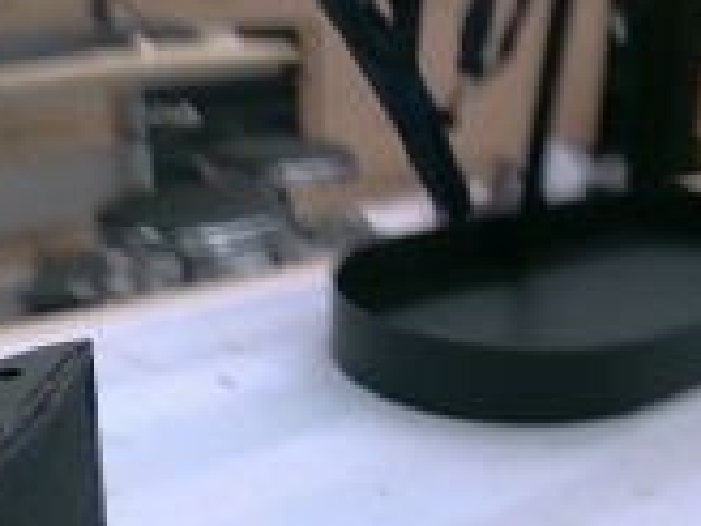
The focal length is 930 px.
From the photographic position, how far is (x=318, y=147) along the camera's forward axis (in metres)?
2.036

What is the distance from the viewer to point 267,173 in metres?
1.886

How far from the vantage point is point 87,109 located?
102.98 inches

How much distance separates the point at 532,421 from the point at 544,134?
18.4 cm

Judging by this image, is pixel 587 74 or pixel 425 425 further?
pixel 587 74

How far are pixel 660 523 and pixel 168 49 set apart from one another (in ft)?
5.300

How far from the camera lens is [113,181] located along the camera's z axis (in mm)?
2013

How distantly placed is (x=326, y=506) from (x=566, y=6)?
27.7cm

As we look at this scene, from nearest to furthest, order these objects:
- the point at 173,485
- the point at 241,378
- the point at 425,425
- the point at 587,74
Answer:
the point at 173,485 < the point at 425,425 < the point at 241,378 < the point at 587,74

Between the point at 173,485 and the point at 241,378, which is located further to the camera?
the point at 241,378

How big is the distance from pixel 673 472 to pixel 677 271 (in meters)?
0.222

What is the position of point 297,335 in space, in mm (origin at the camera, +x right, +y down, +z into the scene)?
(-24, 33, 415)

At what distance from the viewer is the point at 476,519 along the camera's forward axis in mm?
273

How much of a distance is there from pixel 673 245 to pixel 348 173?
55.71 inches

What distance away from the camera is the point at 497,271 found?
487mm

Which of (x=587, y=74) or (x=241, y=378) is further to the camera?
(x=587, y=74)

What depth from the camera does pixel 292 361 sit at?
1.271 feet

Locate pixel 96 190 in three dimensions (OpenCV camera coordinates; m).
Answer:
(-0.538, -0.150, 1.976)

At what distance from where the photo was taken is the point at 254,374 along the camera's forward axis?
37.5 centimetres

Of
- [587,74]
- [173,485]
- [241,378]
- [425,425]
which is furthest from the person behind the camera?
[587,74]

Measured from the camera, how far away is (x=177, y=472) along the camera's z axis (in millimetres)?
301

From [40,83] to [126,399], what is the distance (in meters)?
1.210

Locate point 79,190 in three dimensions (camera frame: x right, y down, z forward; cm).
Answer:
(-56.6, -14.8, 194.4)
